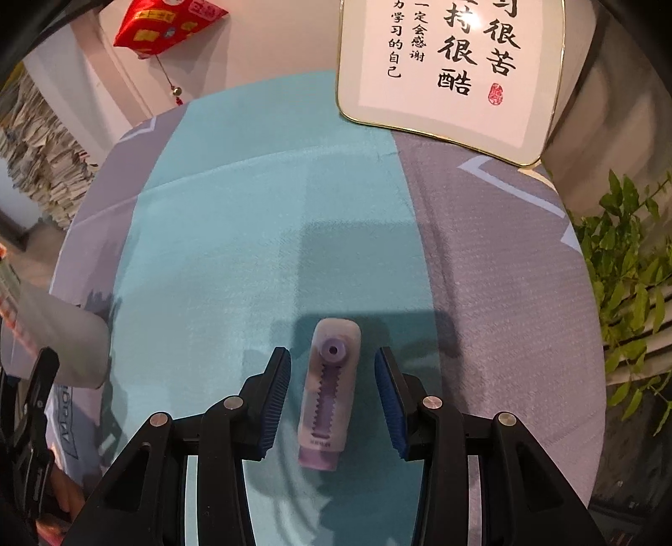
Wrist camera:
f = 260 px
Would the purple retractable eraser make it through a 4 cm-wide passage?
yes

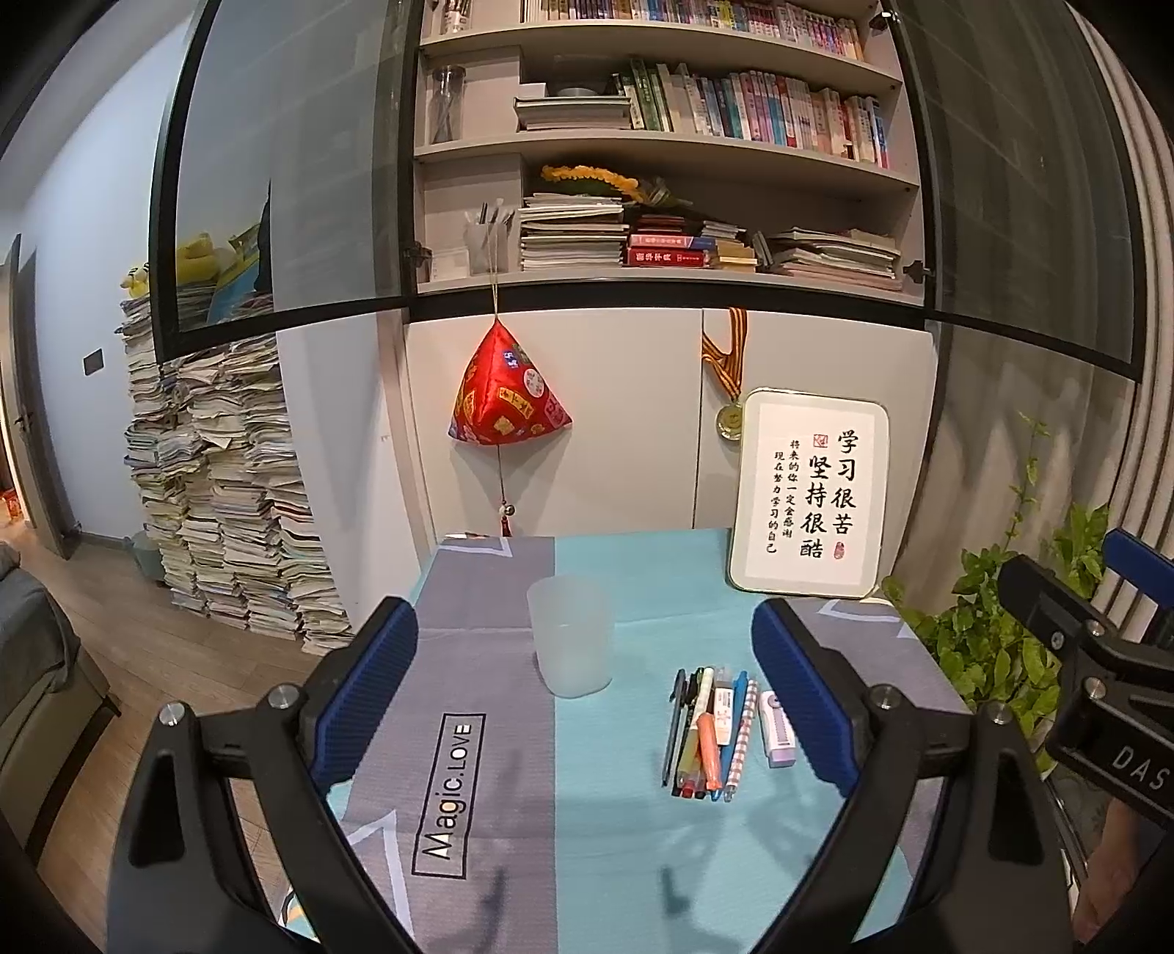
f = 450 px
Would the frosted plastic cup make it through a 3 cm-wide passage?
no

